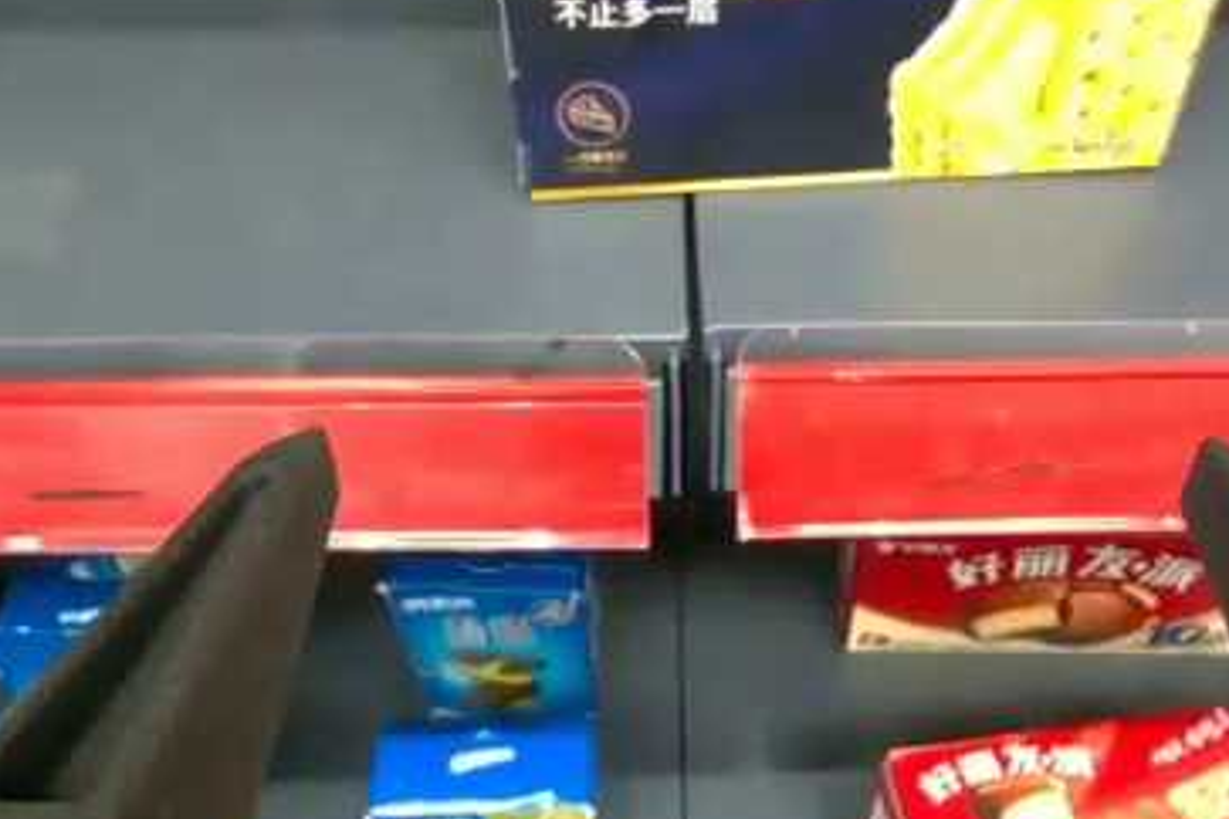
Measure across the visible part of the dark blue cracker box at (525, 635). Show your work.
Real size ~ 9.5 cm
Edge pixels: (405, 638), (595, 634)
Size in pixels = sqrt((595 - 405)**2 + (638 - 634)**2) = 190 px
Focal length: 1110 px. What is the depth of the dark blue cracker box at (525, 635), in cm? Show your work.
Distance from the camera = focal length * real size / size in pixels = 1110 * 9.5 / 190 = 55.5 cm
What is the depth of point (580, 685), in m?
0.583
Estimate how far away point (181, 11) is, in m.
0.332
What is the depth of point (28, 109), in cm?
29.9
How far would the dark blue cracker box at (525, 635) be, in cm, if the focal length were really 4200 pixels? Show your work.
Distance from the camera = focal length * real size / size in pixels = 4200 * 9.5 / 190 = 210.0 cm
